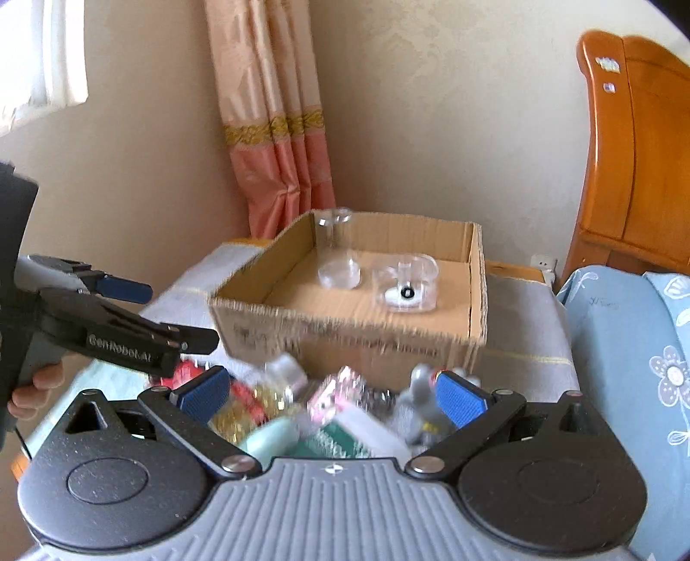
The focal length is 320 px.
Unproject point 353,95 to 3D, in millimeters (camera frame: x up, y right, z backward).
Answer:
(600, 63, -830)

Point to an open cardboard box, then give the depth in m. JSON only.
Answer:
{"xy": [345, 336], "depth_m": 0.255}

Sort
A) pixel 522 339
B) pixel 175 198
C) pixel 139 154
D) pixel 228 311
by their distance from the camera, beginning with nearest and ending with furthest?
pixel 228 311 < pixel 522 339 < pixel 139 154 < pixel 175 198

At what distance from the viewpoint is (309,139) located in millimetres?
744

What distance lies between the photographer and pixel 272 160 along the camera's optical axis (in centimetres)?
70.1

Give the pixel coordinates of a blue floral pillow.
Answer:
(638, 366)

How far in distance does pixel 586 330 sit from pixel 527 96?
61.3cm

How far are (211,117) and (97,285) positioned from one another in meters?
0.644

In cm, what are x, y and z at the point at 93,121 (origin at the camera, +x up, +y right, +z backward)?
(33.3, -45.6, -41.7)

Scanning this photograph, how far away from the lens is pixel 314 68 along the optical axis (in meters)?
0.658

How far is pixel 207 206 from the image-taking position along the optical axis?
747 mm

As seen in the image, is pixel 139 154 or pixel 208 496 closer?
pixel 208 496

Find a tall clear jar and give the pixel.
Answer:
(336, 255)

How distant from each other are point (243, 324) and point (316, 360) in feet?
0.249

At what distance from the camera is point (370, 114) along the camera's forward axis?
84.3cm

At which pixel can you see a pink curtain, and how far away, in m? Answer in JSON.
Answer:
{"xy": [280, 143], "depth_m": 0.669}

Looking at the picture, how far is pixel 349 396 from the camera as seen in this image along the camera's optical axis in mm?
248

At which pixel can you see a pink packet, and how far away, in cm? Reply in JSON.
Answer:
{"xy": [336, 392], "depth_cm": 25.0}

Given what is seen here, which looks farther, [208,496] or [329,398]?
[329,398]

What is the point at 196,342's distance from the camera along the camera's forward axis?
0.189m

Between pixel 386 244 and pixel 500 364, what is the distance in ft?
0.799

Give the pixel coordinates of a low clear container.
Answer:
[405,285]

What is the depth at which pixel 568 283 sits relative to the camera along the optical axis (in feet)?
2.101
